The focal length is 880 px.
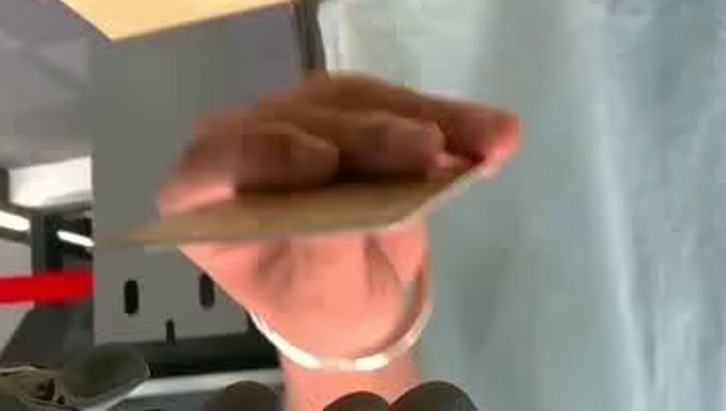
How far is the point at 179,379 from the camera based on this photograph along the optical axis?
1075mm

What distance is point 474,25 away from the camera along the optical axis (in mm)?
613

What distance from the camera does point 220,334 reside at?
1.10m

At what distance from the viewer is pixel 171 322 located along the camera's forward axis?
3.623 ft
